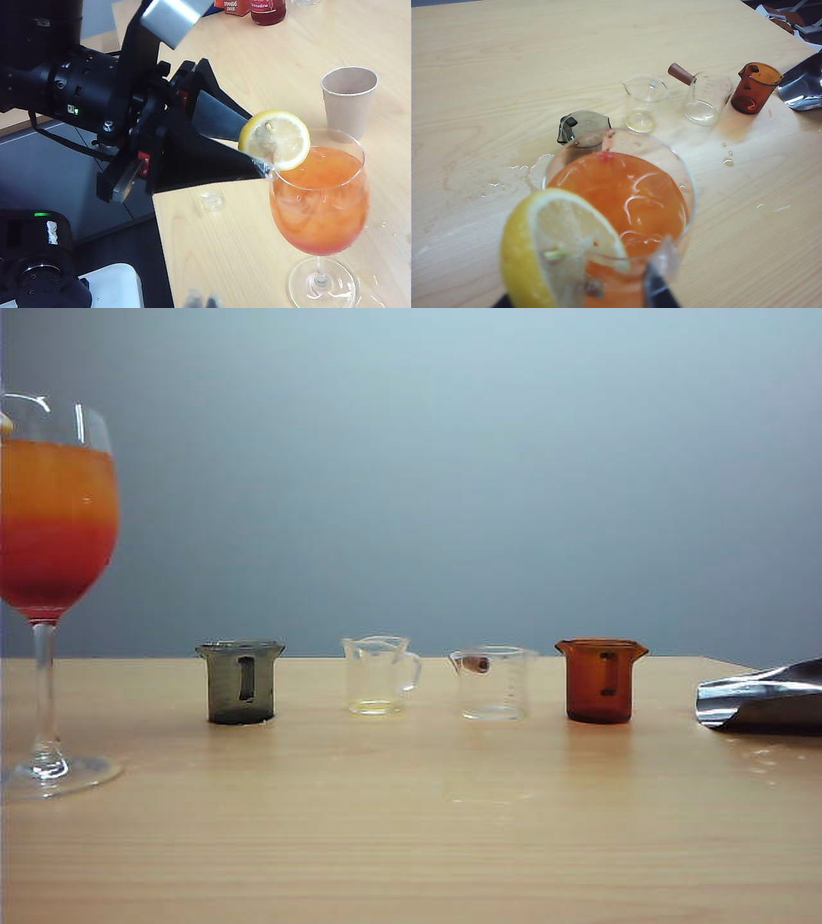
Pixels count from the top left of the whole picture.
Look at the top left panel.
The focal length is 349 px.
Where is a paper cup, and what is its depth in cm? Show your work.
Pixel: (349, 98)
Endpoints: (322, 91), (368, 105)
Apparent size = √((368 - 322)² + (105 - 91)²) = 48 px
True size ≈ 6.5 cm
Distance from the camera = focal length × true size / apparent size = 349 × 6.5 / 48 = 47.3 cm
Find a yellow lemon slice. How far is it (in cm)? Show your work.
Pixel: (276, 138)
Endpoints: (248, 121), (307, 156)
Apparent size = √((307 - 248)² + (156 - 121)²) = 69 px
True size ≈ 4.9 cm
Distance from the camera = focal length × true size / apparent size = 349 × 4.9 / 69 = 24.8 cm
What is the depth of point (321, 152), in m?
0.260
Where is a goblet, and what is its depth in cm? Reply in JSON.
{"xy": [319, 192], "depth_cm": 23.3}
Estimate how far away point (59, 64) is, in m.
0.220
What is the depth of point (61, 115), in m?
0.230
